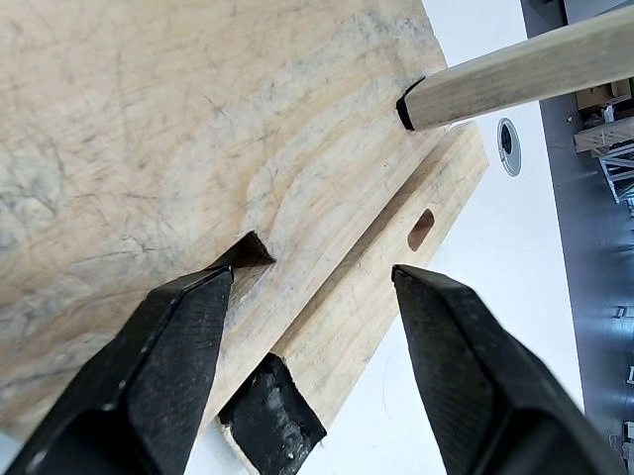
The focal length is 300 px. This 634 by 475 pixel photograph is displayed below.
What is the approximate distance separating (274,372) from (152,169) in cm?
7.9

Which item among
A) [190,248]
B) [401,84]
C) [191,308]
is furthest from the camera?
[401,84]

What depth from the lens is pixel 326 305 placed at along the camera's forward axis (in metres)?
0.12

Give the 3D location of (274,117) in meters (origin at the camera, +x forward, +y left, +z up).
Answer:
(0.112, 0.015, 0.052)

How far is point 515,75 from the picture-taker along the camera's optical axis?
5.32 inches

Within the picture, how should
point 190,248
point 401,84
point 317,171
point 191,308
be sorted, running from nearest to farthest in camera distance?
point 191,308 → point 190,248 → point 317,171 → point 401,84

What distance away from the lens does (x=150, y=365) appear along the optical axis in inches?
2.21

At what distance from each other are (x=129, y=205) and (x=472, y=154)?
0.686 feet

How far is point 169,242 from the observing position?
3.58 inches

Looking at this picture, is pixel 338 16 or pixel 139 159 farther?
pixel 338 16

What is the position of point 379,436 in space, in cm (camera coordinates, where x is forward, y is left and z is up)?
(16.4, -3.6, -9.8)

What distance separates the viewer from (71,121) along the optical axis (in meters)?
0.08

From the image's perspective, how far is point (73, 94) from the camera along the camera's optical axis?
7.8 cm

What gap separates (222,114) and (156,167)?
2.9 cm

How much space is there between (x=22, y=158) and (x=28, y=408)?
0.06m

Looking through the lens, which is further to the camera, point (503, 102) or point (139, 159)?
point (503, 102)

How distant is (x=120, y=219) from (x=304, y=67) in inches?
3.55

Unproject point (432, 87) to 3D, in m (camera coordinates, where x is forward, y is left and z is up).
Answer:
(0.154, -0.061, 0.086)

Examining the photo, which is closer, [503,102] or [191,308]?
[191,308]

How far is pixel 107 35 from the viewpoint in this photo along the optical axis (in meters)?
0.08

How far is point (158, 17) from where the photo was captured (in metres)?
0.09

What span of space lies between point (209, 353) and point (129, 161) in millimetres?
58

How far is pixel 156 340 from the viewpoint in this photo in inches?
2.28
